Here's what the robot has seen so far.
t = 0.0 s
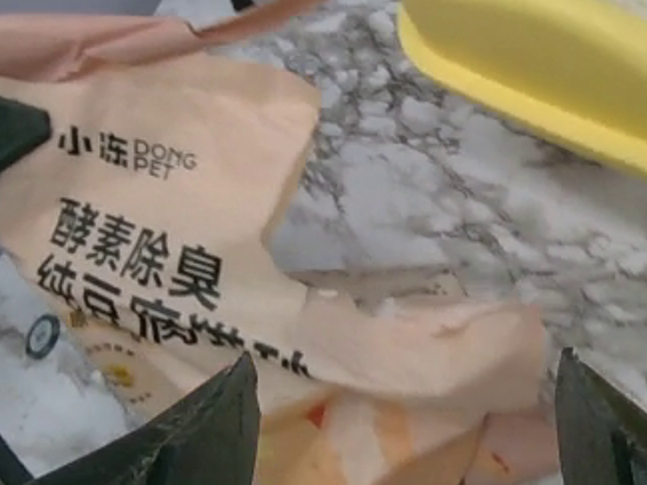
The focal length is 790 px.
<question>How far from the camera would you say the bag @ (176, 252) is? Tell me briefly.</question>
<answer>Somewhere near 326 millimetres.</answer>
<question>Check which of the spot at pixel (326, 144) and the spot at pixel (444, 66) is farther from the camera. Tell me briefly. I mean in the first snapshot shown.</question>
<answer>That would be the spot at pixel (326, 144).</answer>
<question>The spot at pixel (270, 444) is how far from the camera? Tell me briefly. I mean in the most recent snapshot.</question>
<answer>Close to 337 millimetres.</answer>
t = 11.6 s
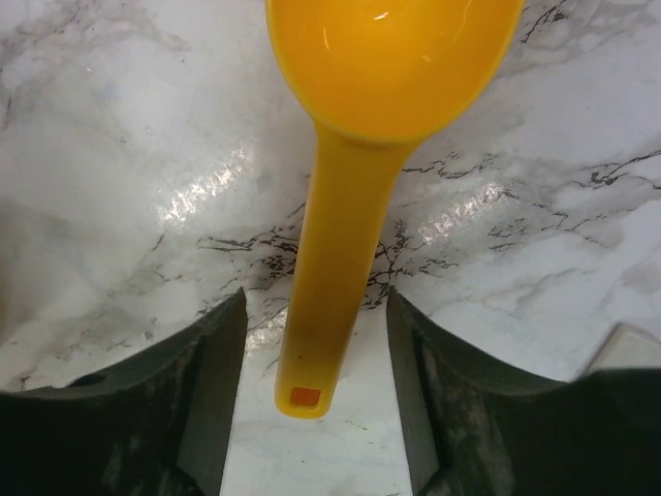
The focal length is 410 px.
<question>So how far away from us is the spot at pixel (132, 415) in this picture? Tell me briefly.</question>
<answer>62 millimetres.</answer>
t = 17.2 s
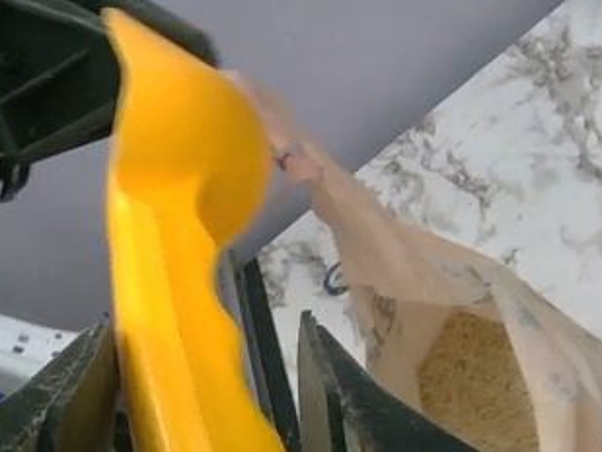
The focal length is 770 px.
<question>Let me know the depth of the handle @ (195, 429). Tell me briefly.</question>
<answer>Maybe 119 millimetres.</answer>
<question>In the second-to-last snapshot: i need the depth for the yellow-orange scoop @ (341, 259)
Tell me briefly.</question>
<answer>About 118 millimetres.</answer>
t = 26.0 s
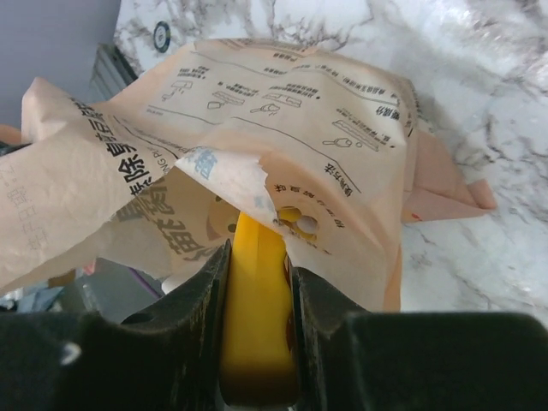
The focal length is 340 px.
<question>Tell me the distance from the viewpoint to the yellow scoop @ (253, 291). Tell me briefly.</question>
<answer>108 millimetres, roughly.</answer>
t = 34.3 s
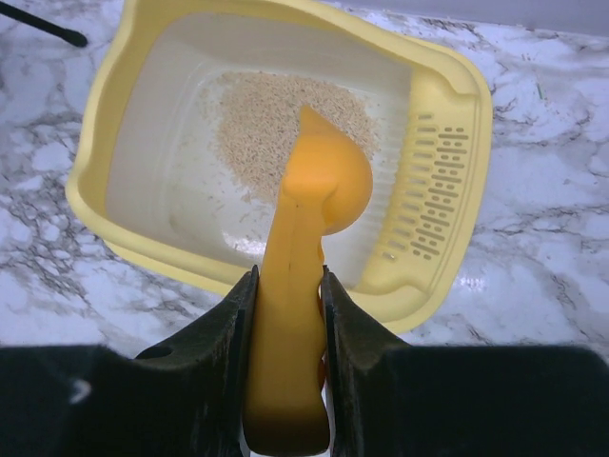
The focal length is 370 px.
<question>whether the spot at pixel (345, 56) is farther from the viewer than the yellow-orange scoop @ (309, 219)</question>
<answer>Yep.</answer>
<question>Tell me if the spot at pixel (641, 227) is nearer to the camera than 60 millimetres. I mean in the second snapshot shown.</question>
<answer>Nope.</answer>
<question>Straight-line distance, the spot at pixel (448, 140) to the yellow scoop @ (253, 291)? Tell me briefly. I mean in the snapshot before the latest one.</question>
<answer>About 197 millimetres, straight-line.</answer>
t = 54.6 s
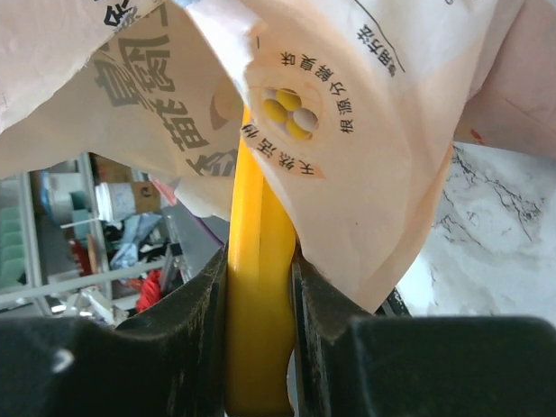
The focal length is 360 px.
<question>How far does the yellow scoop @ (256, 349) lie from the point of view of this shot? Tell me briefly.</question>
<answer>It's roughly 98 millimetres from the lens.</answer>
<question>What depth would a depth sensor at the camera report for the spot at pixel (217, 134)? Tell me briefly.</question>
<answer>150 millimetres from the camera.</answer>
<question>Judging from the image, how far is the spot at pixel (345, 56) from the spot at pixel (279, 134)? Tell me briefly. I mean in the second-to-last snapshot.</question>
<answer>~109 millimetres</answer>
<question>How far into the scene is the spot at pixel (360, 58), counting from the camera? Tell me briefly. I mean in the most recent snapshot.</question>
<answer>Its depth is about 108 millimetres.</answer>
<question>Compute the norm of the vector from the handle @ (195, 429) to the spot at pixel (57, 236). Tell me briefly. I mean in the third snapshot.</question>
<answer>770 millimetres or so.</answer>
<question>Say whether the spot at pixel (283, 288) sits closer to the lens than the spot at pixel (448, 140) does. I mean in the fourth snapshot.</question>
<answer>Yep.</answer>
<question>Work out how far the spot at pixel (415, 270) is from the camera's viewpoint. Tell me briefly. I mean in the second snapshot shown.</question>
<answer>Its depth is about 157 millimetres.</answer>
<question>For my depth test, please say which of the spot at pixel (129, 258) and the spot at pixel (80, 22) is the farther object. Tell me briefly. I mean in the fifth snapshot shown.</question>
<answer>Farther: the spot at pixel (80, 22)</answer>
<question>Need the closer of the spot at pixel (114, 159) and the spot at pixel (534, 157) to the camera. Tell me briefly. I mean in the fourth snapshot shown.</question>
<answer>Looks like the spot at pixel (114, 159).</answer>
